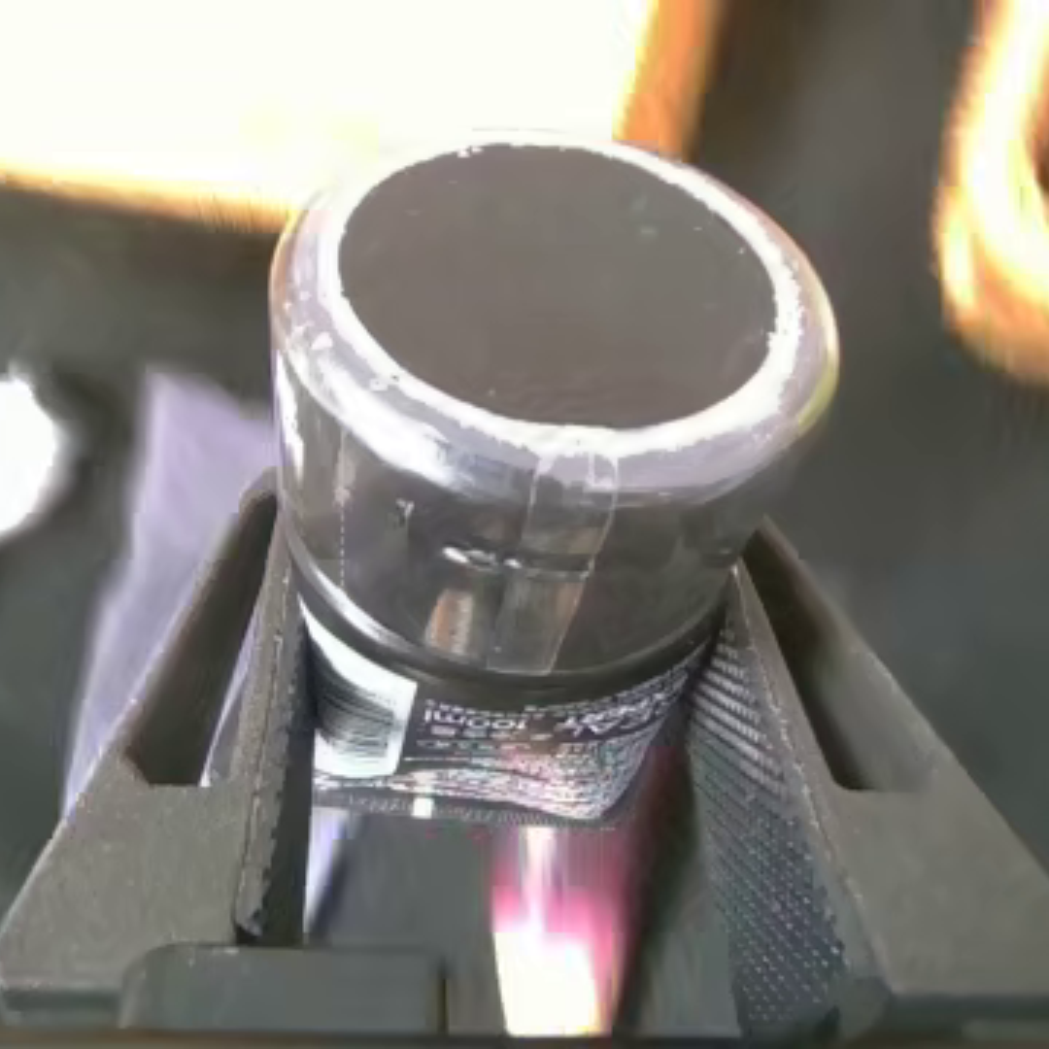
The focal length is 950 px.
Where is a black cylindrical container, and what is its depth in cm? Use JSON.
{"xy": [558, 354], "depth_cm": 7.8}
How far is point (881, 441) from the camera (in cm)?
23.3
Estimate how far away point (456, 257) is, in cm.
8.4
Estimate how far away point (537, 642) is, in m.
0.086
